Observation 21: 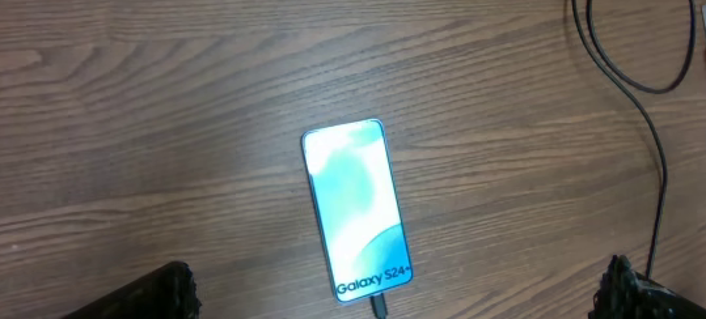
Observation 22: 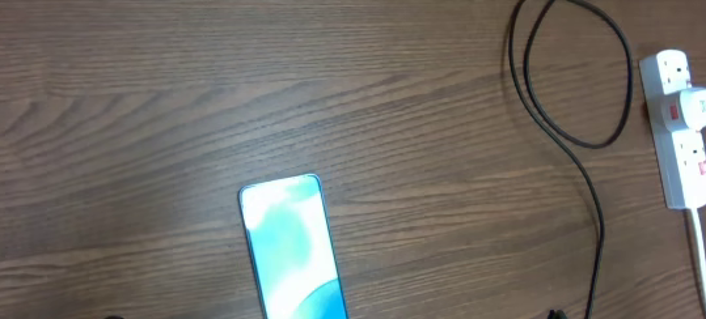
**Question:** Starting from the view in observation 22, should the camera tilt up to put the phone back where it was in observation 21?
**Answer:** no

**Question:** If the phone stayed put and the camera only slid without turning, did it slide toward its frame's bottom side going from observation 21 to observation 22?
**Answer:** no

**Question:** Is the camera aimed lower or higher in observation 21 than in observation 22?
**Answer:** lower

